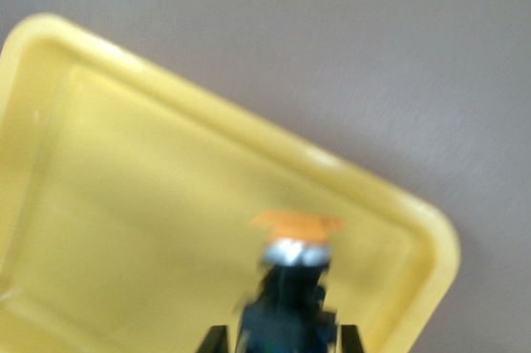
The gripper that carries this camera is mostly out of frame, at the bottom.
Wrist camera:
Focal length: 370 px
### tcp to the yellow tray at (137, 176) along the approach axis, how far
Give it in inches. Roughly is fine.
5 in.

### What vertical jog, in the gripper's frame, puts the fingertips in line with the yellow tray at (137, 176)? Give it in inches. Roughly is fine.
3 in up.

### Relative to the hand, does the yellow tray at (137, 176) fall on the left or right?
Left.

